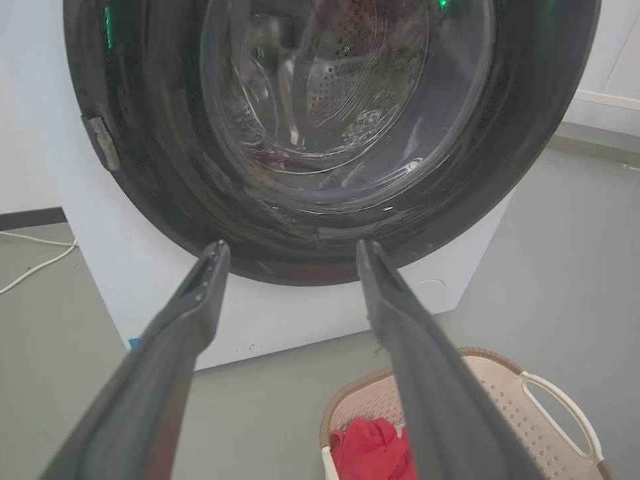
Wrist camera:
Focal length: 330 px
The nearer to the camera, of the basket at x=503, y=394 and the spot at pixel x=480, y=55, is the spot at pixel x=480, y=55.
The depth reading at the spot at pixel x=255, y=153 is 36.8 cm.
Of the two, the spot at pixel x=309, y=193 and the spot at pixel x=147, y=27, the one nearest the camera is the spot at pixel x=147, y=27.
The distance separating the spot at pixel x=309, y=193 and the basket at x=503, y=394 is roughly 40.2 cm.
